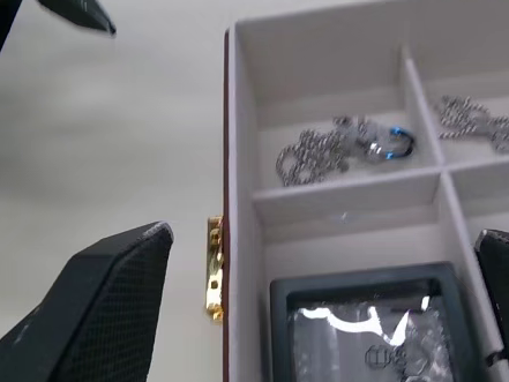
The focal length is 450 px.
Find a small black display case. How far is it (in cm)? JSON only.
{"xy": [379, 372], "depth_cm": 15.8}
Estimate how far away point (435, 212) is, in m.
0.193
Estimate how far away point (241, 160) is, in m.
0.173
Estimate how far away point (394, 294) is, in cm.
16.6
